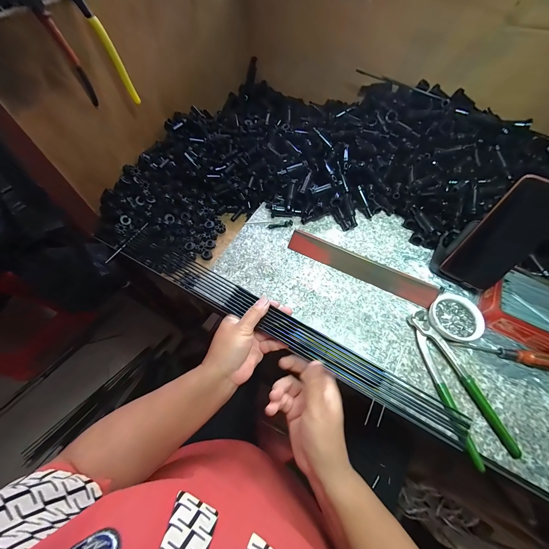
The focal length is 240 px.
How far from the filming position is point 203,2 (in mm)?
469

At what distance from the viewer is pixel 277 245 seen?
465 mm

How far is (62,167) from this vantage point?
385 mm

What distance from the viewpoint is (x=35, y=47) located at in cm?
31.9

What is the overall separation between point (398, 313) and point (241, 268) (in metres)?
0.275

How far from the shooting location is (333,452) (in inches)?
10.20

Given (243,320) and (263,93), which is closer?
(243,320)

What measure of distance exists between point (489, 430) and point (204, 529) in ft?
1.188

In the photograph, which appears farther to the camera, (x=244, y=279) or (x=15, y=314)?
(x=15, y=314)

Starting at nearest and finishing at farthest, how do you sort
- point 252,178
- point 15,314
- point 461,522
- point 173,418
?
point 173,418, point 252,178, point 461,522, point 15,314

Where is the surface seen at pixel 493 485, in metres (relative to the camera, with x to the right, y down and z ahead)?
(0.552, 0.531, 0.612)

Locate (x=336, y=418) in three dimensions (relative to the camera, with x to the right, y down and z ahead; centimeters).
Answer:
(7.0, 16.3, 27.4)

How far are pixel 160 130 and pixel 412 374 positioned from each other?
667 millimetres

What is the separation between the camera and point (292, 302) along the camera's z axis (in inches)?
15.97

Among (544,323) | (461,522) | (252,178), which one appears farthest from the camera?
(461,522)

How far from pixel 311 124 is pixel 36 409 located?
161.6 cm

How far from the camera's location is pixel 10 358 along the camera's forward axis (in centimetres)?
110.2

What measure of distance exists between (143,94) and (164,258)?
12.16 inches

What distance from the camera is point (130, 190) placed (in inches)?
18.73

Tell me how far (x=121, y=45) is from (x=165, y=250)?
0.323 meters

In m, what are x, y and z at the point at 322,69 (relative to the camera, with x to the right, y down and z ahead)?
(0.146, -0.627, 0.745)

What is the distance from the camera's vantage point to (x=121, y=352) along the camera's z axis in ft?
3.764

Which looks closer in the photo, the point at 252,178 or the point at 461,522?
the point at 252,178
